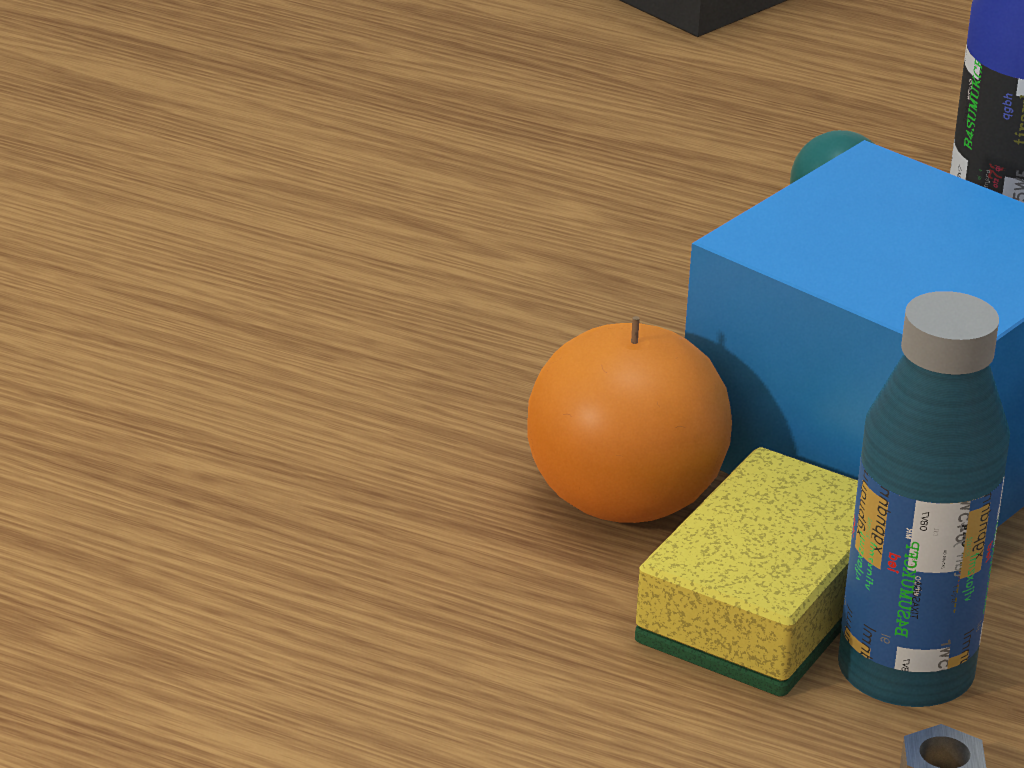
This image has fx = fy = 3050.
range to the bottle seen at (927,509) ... 99.0 cm.
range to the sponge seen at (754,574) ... 103.8 cm.
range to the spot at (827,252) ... 110.8 cm.
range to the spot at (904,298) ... 108.2 cm.
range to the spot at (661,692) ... 103.5 cm.
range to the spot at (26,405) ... 117.1 cm.
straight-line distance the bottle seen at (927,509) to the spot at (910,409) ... 3.4 cm.
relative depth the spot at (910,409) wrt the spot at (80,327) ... -24.0 cm.
